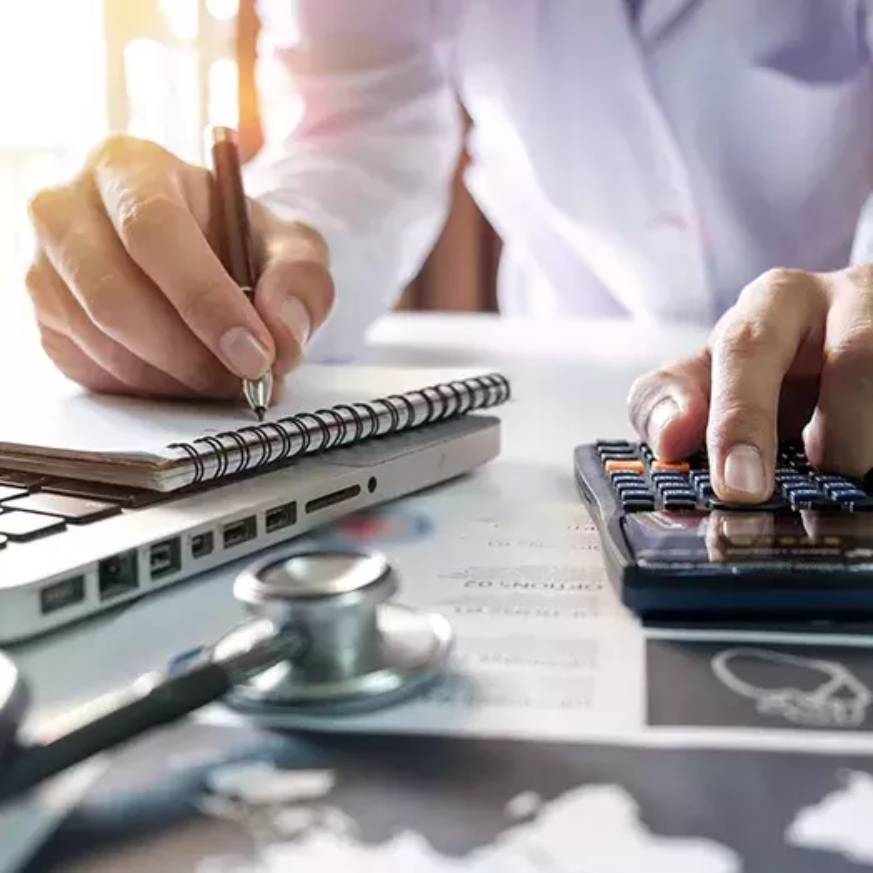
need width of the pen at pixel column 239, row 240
~0.9 cm
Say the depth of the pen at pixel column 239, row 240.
~70.3 cm
